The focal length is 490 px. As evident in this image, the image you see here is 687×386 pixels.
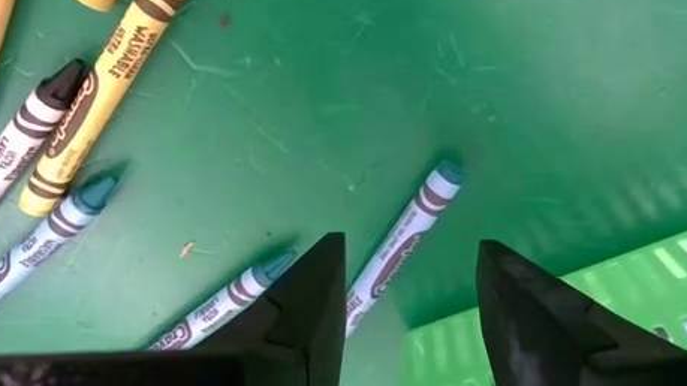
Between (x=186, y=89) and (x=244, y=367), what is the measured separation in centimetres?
9.3

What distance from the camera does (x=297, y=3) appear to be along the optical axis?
0.108m

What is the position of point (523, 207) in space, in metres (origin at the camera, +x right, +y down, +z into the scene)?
(0.050, 0.004, 0.134)

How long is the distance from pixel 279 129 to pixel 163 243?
0.050 meters

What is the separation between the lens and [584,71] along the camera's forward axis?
0.114m

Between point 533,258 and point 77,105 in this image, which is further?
point 533,258

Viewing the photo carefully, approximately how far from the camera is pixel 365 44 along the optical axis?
0.367 feet

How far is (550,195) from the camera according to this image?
0.433 feet

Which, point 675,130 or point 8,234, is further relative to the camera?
point 8,234

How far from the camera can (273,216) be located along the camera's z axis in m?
0.136

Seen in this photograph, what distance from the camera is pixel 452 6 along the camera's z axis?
4.22 inches

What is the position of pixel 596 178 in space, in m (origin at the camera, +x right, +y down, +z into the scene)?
(0.069, -0.004, 0.129)

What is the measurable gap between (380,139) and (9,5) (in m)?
0.088

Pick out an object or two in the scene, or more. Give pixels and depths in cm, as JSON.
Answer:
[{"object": "green tray", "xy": [663, 298], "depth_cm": 12.6}, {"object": "blue crayon", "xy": [401, 244], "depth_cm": 13.8}]

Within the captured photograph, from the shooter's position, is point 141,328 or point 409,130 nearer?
point 409,130

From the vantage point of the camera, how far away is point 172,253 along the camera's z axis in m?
0.144

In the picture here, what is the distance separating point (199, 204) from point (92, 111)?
1.37 inches

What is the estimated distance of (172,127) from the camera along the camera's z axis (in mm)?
124
